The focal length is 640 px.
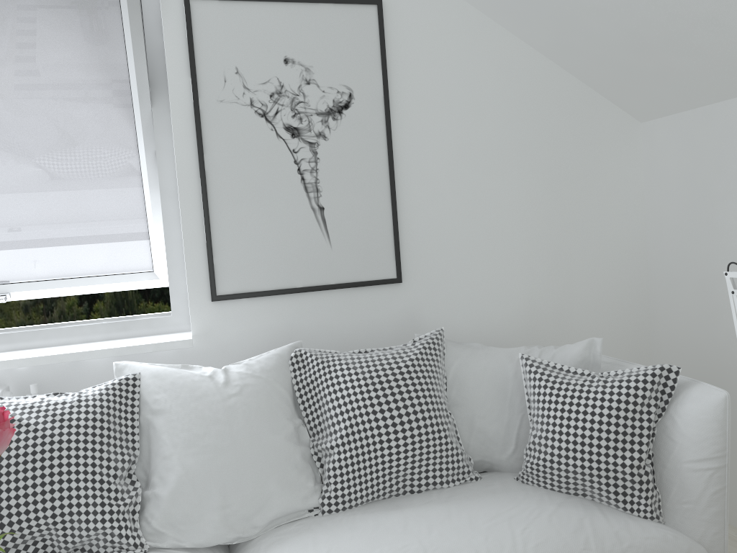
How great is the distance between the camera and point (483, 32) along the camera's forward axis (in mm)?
2535

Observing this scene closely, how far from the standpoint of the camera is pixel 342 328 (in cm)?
243

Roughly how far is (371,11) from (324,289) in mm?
1053

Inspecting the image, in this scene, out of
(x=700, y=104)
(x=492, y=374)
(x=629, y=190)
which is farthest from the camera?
(x=629, y=190)

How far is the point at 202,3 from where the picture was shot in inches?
87.5

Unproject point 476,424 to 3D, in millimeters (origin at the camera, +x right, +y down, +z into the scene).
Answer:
(342, 470, 2027)

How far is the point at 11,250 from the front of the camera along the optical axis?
2497 mm

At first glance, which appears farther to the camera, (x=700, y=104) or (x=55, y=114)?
(x=700, y=104)

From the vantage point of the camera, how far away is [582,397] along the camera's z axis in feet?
5.91

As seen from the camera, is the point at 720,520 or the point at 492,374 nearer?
the point at 720,520

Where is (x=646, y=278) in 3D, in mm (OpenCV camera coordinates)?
(1223, 8, 2806)

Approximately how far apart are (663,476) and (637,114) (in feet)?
5.28

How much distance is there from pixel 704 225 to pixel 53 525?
2428mm

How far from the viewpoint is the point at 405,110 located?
8.06 ft

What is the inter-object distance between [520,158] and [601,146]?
15.4 inches

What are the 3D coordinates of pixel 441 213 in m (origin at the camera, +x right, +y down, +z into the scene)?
(0.29, -0.25, 2.52)

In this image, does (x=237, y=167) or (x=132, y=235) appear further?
(x=132, y=235)

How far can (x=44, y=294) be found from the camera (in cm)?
260

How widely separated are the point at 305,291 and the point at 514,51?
50.6 inches

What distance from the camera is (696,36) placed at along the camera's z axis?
208cm

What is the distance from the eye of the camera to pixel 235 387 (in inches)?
74.4

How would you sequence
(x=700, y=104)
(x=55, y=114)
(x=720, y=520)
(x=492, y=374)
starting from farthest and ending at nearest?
(x=700, y=104), (x=55, y=114), (x=492, y=374), (x=720, y=520)

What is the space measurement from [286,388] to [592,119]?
173cm
